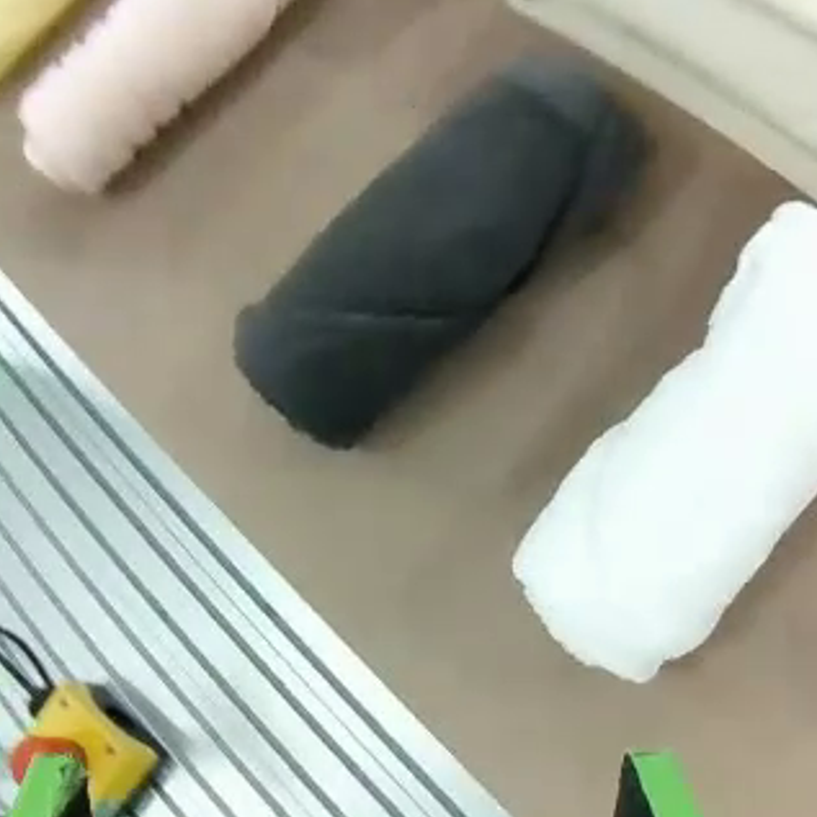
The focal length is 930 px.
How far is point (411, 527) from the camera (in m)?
0.443
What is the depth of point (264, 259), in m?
0.486
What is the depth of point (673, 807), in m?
0.117
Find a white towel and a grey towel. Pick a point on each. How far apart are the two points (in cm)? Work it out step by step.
White towel: at (679, 501), depth ~ 33.5 cm
Grey towel: at (532, 161), depth ~ 37.3 cm
Gap in the image plane ~ 15.4 cm
Depth gap = 37.3 - 33.5 = 3.8 cm
Distance = sqrt(gap in the image plane**2 + depth gap**2) = sqrt(15.4**2 + 3.8**2) = 15.9 cm
